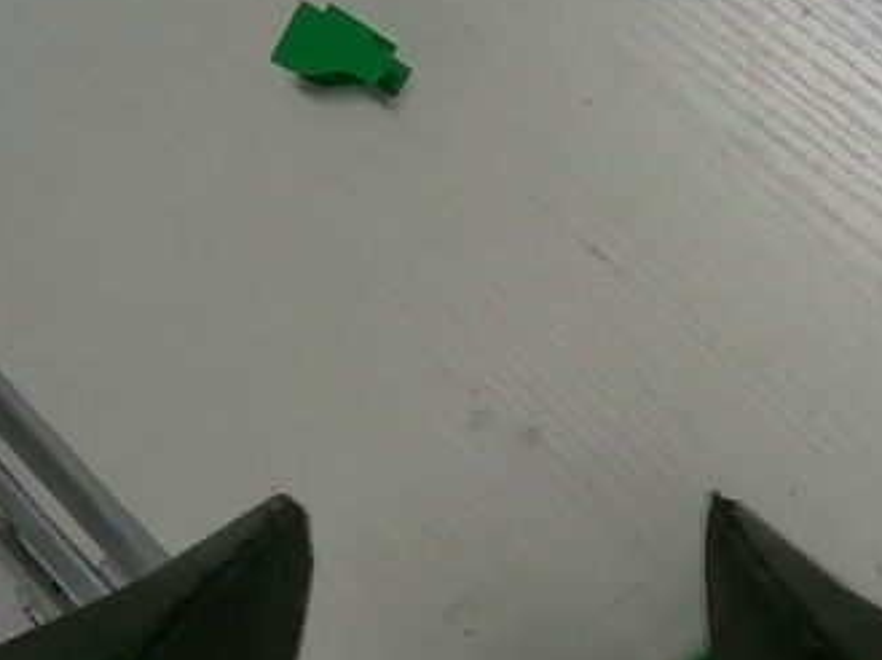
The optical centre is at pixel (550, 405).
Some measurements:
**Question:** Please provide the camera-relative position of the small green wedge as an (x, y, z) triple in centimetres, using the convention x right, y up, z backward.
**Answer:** (-5.8, 9.8, -28.6)

